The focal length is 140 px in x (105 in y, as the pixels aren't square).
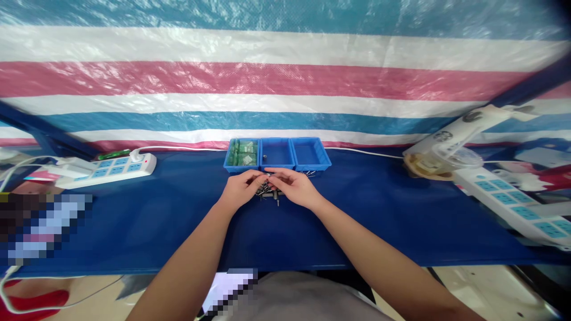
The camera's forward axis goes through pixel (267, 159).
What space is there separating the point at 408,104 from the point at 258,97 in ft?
1.189

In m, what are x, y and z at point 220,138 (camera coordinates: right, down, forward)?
(-0.154, -0.091, 0.463)

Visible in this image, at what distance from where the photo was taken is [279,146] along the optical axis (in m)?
0.489

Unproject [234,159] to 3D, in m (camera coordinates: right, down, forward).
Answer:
(-0.097, 0.001, 0.417)

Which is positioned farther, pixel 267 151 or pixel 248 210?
pixel 267 151

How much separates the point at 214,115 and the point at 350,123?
388 mm

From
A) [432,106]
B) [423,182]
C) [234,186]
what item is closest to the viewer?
[234,186]

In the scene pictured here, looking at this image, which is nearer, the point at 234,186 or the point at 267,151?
the point at 234,186

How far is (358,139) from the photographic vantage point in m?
0.462

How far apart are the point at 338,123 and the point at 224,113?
32.7 cm

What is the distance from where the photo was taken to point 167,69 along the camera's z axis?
279 mm

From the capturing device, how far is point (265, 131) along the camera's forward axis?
45.5 cm

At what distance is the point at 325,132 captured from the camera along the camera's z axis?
1.494ft

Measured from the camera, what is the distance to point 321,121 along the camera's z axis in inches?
16.17

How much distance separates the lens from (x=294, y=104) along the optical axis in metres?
0.364

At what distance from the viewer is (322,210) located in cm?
26.9

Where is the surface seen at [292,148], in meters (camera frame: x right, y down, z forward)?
(0.078, -0.044, 0.431)

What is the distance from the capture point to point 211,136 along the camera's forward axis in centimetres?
45.3

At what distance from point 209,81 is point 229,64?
6.3cm

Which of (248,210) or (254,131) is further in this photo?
(254,131)

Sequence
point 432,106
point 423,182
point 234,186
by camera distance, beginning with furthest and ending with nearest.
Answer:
1. point 423,182
2. point 432,106
3. point 234,186

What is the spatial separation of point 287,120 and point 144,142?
488 mm

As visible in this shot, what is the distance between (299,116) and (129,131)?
51.7 centimetres
